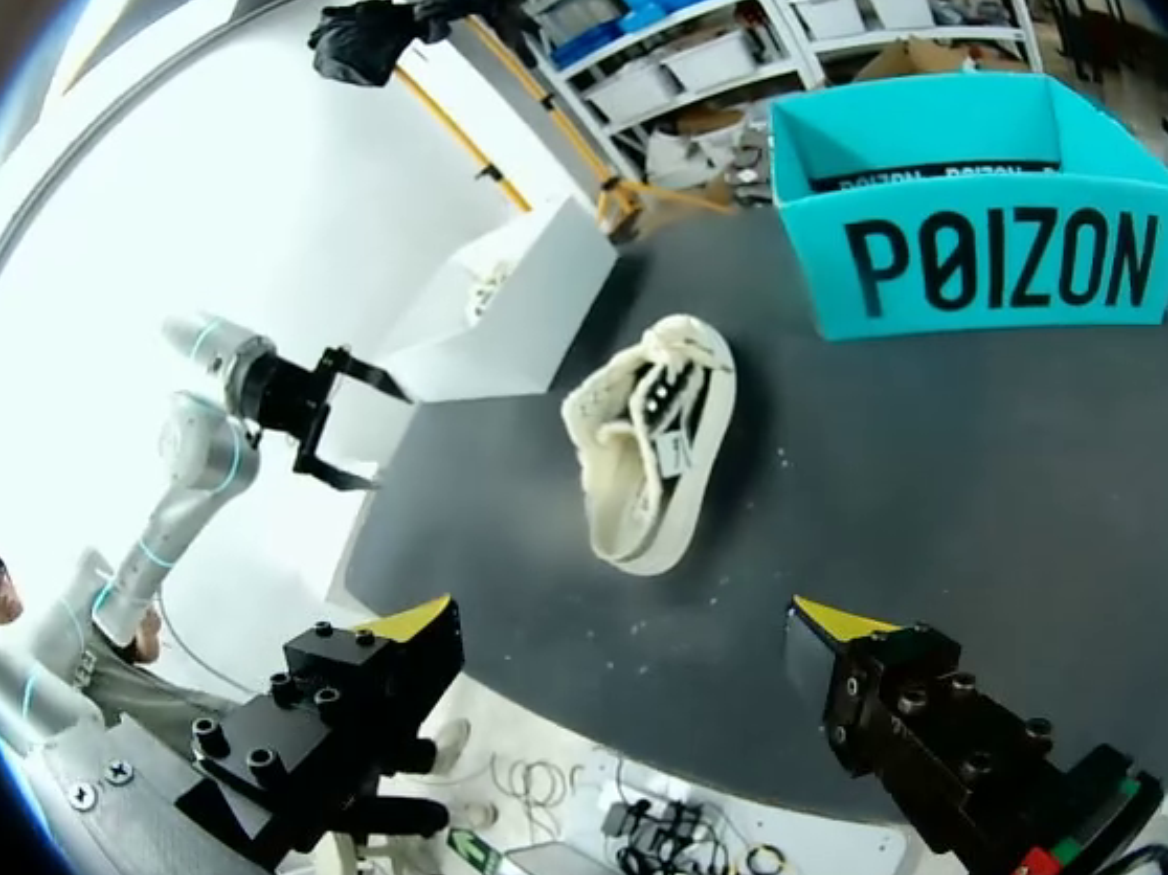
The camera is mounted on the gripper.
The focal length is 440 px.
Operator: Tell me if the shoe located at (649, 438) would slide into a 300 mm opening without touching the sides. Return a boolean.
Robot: True
